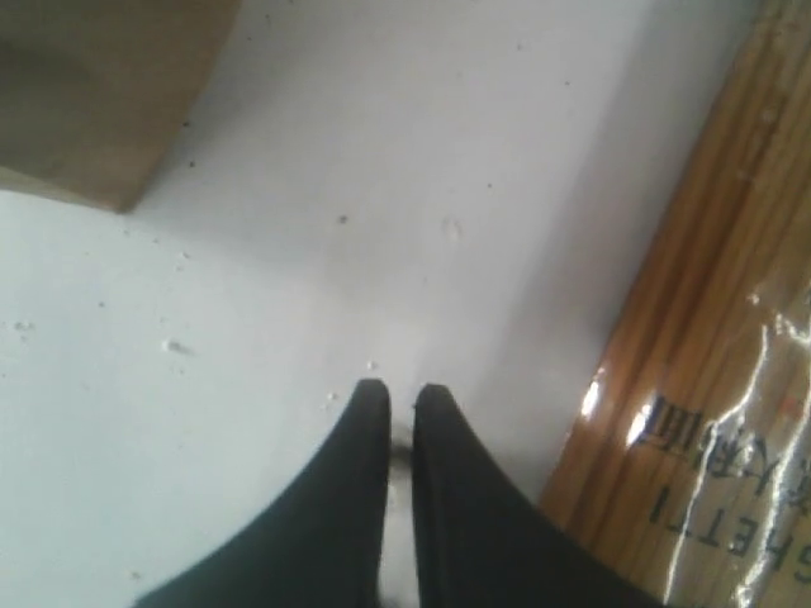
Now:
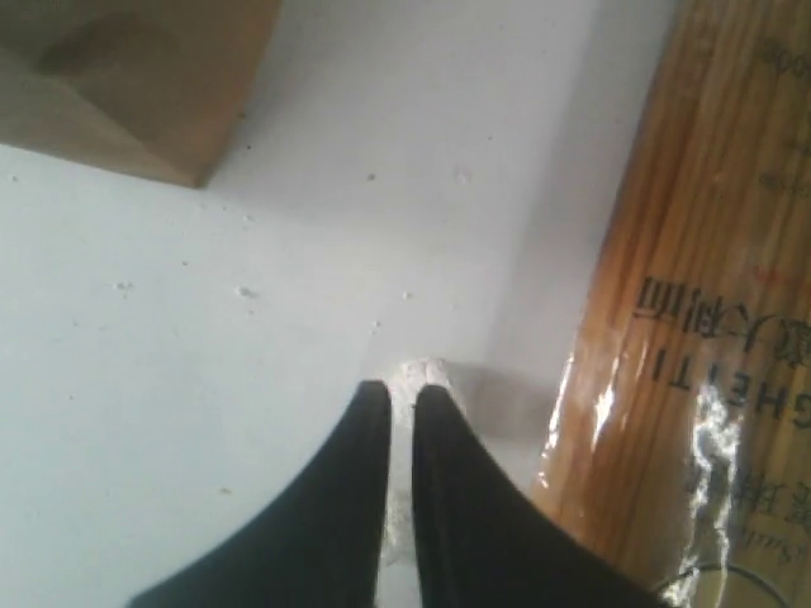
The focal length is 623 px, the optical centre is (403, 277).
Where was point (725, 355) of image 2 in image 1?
[734, 497]
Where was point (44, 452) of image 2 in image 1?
out of view
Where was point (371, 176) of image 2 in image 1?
[341, 219]
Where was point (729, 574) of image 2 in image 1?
out of view
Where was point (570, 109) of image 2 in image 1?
[588, 158]
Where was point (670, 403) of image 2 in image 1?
[665, 548]
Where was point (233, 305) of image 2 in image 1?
[160, 360]
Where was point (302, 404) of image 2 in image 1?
[236, 481]
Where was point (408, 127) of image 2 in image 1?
[392, 160]
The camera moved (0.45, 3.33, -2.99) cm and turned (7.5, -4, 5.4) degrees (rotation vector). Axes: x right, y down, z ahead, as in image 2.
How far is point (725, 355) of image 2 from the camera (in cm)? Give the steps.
Same point in image 1: (734, 497)
Lens distortion: small
Without the rotation = (734, 497) rotated by (-7.5, 4, -5.4) degrees = (838, 567)
Shift in y = 567 - 355 = 212 px
Pixels from centre = 567 - 277 = 290 px
Depth = (focal length * move down - pixels from centre * move ahead) / shift = (623 * 3.33 - 290 * (-2.99)) / 212 = (2074.59 - (-867.1)) / 212 = 2941.69 / 212 = 13.9 cm
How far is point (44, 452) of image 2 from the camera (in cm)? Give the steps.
Same point in image 1: out of view, so can't triangulate
Estimated depth ≈ 16.6 cm
